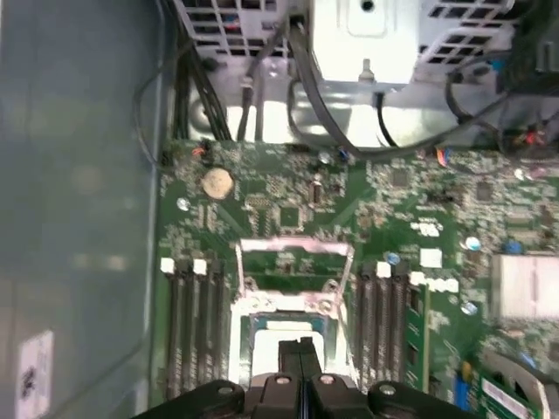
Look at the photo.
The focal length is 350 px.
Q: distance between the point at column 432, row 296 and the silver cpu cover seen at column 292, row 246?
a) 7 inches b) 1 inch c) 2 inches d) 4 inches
d) 4 inches

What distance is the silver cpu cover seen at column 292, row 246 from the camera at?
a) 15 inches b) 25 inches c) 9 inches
c) 9 inches

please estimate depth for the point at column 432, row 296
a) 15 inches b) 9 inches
b) 9 inches

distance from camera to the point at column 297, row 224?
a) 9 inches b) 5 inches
a) 9 inches

